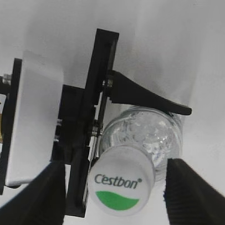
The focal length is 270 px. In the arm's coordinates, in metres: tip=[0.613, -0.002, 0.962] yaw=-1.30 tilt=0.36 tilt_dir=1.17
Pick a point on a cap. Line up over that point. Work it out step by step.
Cap: at (121, 187)
Going straight down, the gripper lands at: (121, 173)
Error right in the picture ≈ 0.000 m
Error up in the picture ≈ -0.007 m
Picture right, in the arm's axes = (cos(yaw), sin(yaw)) = (cos(-1.30), sin(-1.30)) = (0.267, -0.964)
Picture up, in the arm's axes = (-sin(yaw), cos(yaw)) = (0.964, 0.267)
Move = error right * picture right + error up * picture up = 0.000 * (0.267, -0.964) + (-0.007) * (0.964, 0.267) = (-0.007, -0.002) m
New position = tip + move = (0.613, -0.002) + (-0.007, -0.002) = (0.606, -0.004) m
Length of the move = sqrt((-0.007)^2 + (-0.002)^2) = 0.007 m
Already lined up (within 0.02 m)? 0.007 < 0.02, so yes
